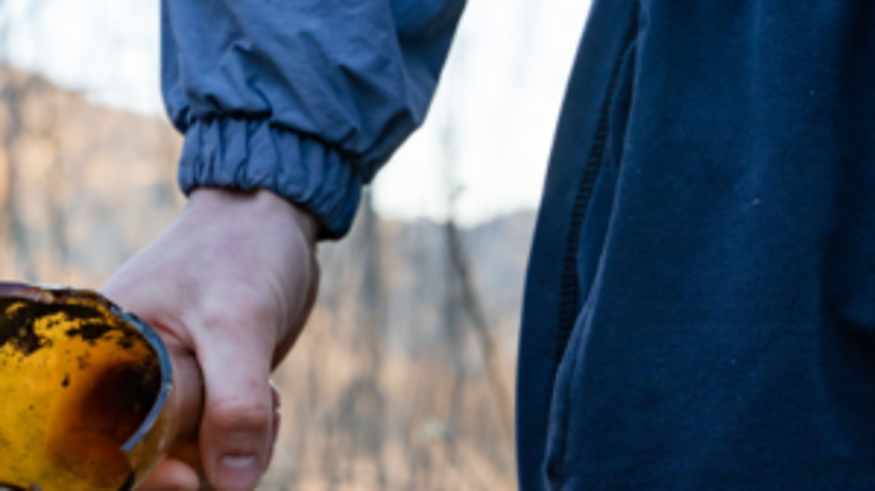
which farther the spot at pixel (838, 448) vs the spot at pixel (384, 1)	The spot at pixel (384, 1)
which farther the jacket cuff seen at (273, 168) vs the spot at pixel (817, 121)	The jacket cuff seen at (273, 168)
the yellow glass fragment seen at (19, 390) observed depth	25.4 inches
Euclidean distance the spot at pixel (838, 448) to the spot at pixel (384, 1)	10.6 inches
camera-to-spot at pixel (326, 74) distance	28.0 inches
